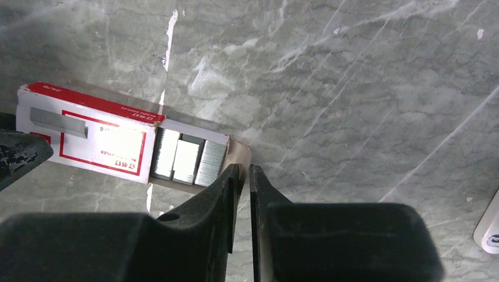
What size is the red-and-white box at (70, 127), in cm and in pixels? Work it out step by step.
Physical size: about 6.9 cm
Edge pixels: (16, 113), (152, 150)
Size in the image = sqrt((152 - 16)^2 + (150 - 113)^2) = 141 px
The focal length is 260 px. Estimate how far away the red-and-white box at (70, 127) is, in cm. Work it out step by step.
Distance = focal length * physical size / size in the image = 260 * 6.9 / 141 = 12.7 cm
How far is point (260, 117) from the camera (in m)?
0.15
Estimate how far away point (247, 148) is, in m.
0.15
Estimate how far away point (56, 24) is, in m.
0.13
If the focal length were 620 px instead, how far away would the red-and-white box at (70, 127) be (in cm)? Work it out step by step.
Distance = focal length * physical size / size in the image = 620 * 6.9 / 141 = 30.3 cm
